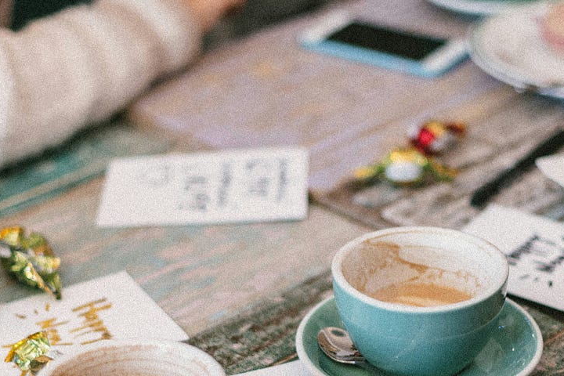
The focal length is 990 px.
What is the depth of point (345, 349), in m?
0.750
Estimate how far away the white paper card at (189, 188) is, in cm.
109.8
